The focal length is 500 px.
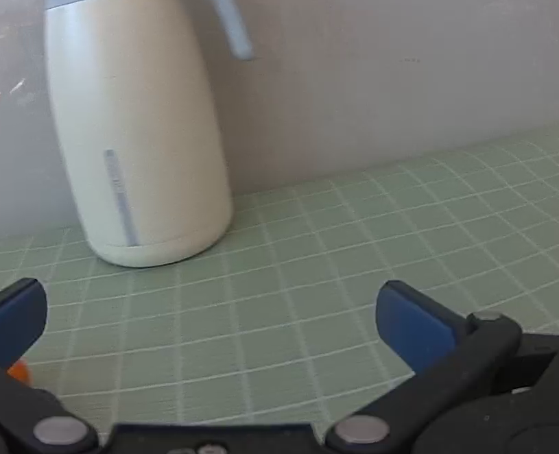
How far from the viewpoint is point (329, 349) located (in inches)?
11.64

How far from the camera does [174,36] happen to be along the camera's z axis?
0.347 meters

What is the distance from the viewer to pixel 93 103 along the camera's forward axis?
0.340 metres

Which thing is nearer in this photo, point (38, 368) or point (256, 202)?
point (38, 368)

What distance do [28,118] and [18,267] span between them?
0.499 ft

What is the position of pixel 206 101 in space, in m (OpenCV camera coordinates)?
(-0.056, -0.097, 0.384)

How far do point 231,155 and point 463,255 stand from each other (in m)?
0.250

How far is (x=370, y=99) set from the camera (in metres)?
0.502

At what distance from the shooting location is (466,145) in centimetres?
54.2

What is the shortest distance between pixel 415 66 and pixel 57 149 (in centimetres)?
37.6

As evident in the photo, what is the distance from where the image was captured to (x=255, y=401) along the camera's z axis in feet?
0.869

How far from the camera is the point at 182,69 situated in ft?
1.170

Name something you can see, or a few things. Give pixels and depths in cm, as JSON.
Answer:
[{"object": "cream thermos jug", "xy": [136, 123], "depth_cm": 34.7}, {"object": "green grid mat", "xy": [431, 246], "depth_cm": 37.4}]

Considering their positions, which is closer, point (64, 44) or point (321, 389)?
point (321, 389)

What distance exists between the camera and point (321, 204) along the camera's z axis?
17.97 inches

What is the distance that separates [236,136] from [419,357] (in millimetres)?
407

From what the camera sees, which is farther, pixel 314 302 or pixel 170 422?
pixel 314 302

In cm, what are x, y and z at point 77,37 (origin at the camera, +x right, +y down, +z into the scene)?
(-14.3, -13.4, 32.4)
